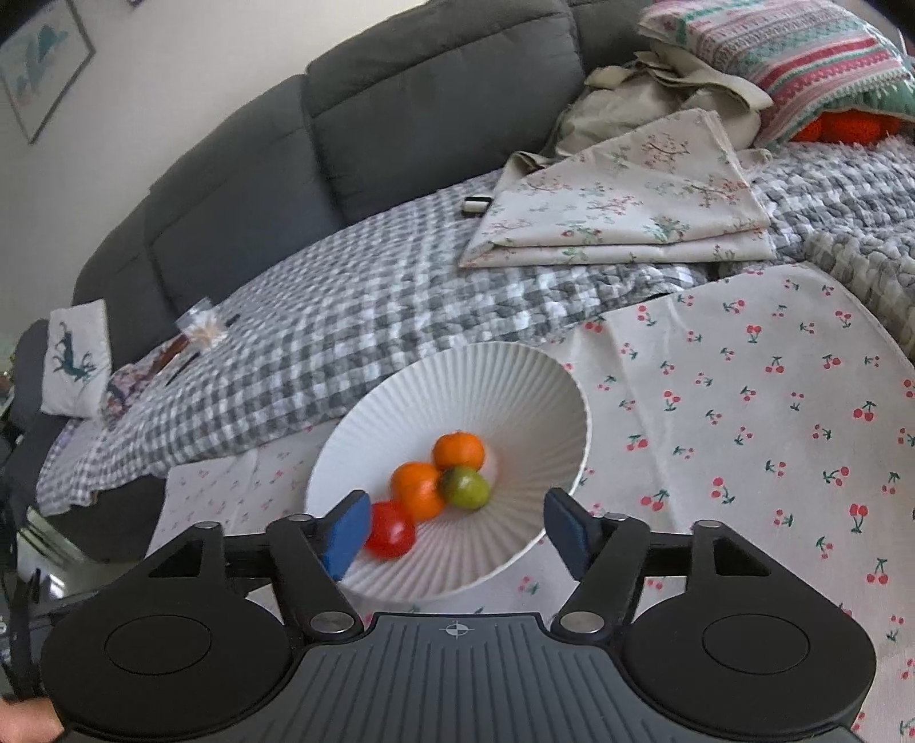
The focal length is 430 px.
Query: Fingers open to 0.07 metres. Is the green lime narrow enough for them? Return a boolean.
Result: True
Query: If the white ribbed bowl at (506,393) marks the destination, how far should the green lime at (462,486) travel left/right, up/down and forward/back as the camera sees it? (Unit: meters) No need to be exact.
Result: Right 0.03 metres, up 0.06 metres, forward 0.06 metres.
